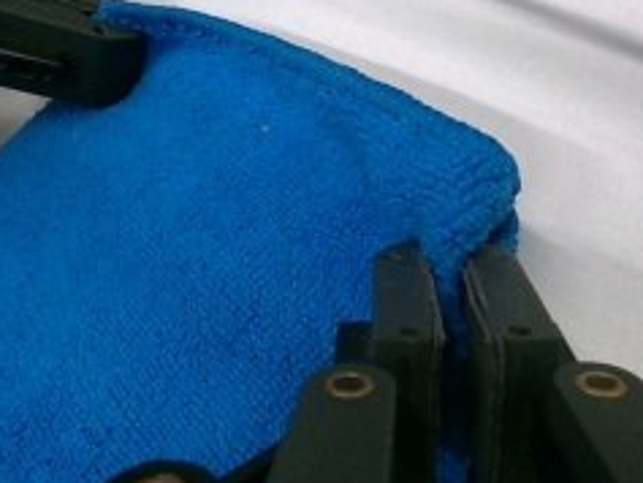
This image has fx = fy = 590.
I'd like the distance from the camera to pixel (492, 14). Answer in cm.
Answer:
14.1
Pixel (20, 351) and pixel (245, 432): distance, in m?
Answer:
0.061
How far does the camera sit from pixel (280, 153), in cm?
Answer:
12.8
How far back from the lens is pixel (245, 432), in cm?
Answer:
9.7
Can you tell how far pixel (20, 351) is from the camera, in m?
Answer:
0.131
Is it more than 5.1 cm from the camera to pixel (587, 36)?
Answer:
Yes
